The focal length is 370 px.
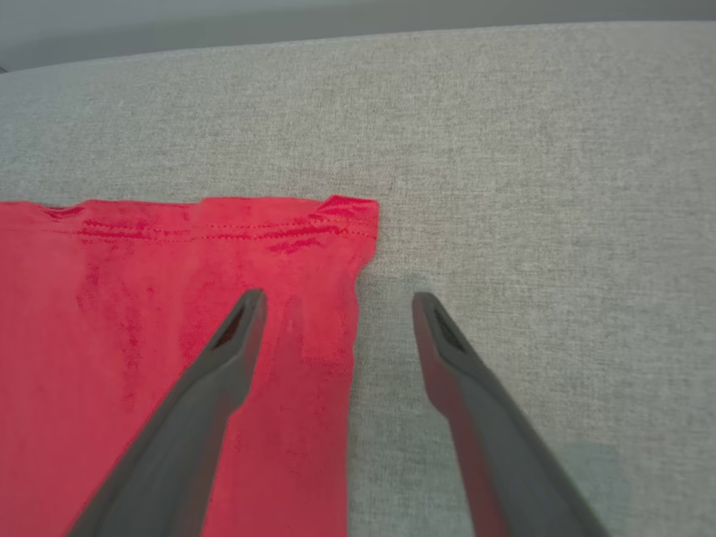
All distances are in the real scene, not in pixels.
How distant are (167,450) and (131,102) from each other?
0.625ft

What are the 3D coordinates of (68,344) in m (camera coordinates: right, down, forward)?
(-0.127, 0.033, 0.148)

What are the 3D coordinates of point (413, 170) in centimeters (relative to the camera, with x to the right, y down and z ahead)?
(2.3, -4.2, 15.9)

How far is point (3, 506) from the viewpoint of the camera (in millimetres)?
137

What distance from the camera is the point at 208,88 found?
0.586 feet

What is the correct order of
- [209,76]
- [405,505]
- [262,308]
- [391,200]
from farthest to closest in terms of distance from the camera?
[209,76] > [391,200] > [405,505] > [262,308]

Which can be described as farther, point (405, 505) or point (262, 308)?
point (405, 505)

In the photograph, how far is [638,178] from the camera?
0.499 ft

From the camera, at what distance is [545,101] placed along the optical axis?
0.163m

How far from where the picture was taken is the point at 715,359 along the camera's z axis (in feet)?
0.449

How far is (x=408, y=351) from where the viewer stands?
0.142 meters

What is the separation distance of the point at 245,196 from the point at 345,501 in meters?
0.129

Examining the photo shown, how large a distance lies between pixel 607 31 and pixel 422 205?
121mm

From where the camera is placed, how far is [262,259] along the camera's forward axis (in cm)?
14.8

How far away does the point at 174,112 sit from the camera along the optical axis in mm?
176

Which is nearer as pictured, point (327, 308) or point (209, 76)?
point (327, 308)

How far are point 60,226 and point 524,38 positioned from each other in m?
0.235

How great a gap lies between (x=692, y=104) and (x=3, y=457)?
0.332m

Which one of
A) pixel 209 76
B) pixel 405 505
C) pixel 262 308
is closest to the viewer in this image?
pixel 262 308

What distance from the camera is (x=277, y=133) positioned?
16.8 centimetres

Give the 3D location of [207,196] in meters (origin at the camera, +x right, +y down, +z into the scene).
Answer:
(-0.068, -0.033, 0.161)

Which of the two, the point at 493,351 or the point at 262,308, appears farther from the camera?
the point at 493,351

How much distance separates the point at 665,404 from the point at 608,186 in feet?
0.271
